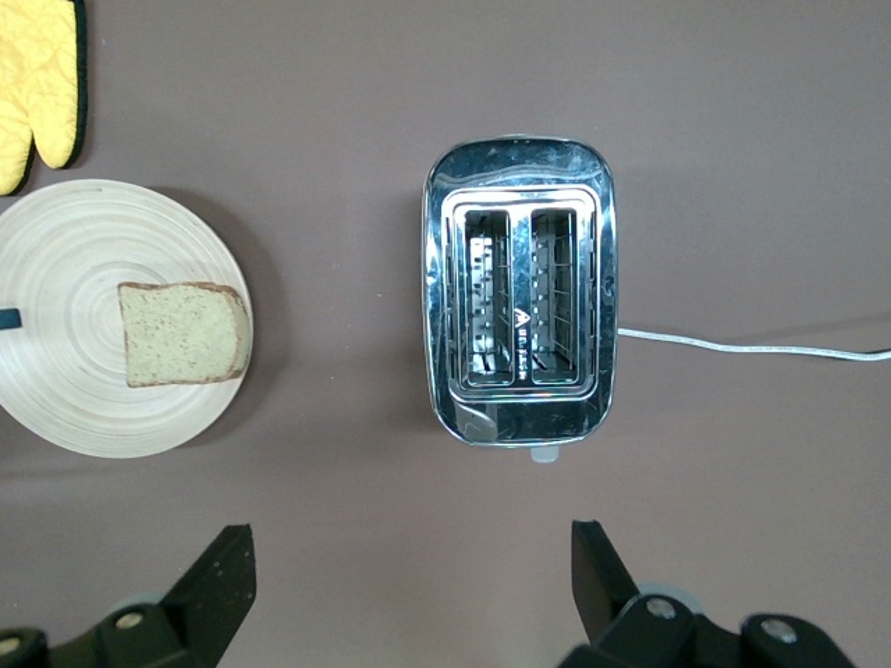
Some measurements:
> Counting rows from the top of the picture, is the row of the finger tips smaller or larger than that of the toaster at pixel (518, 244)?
larger
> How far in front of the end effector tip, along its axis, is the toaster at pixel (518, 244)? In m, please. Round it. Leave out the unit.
0.28
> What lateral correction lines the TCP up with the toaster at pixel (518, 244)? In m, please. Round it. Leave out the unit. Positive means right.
0.07
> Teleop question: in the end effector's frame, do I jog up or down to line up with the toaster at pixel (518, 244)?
up
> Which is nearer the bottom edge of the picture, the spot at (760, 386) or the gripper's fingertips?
the gripper's fingertips
